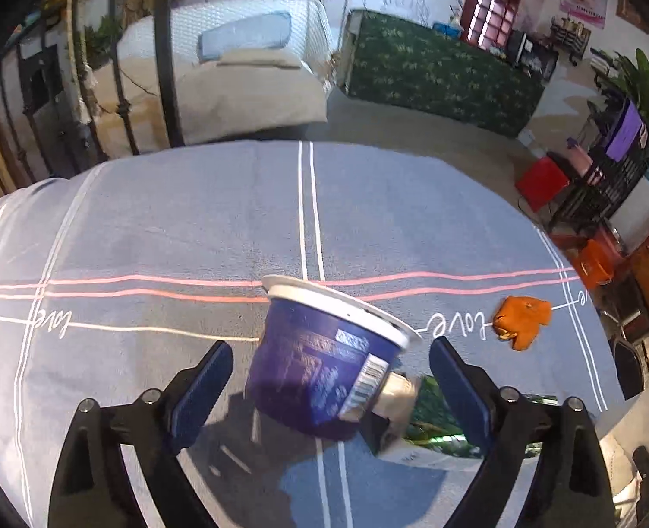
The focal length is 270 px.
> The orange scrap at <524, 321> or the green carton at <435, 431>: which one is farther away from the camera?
The orange scrap is farther.
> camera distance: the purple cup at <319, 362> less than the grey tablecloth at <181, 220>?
yes
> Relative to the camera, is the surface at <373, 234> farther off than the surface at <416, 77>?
no
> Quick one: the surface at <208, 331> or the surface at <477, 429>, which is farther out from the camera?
Probably the surface at <208, 331>.
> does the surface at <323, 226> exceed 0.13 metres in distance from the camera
yes
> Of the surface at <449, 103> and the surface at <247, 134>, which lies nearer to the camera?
The surface at <247, 134> is closer.
